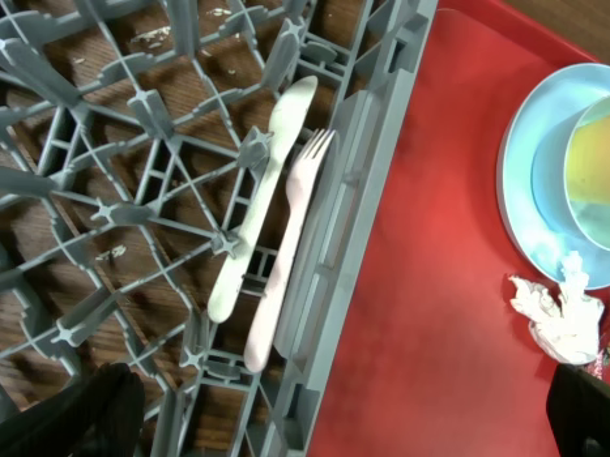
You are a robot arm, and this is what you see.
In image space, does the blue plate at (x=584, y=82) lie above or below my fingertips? above
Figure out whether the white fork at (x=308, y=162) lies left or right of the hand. left
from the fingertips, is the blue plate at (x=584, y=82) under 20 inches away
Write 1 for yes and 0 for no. 1
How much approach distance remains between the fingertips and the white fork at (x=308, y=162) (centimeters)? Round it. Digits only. 18
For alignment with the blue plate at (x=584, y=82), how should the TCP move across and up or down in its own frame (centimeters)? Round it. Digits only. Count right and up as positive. [20, 3]
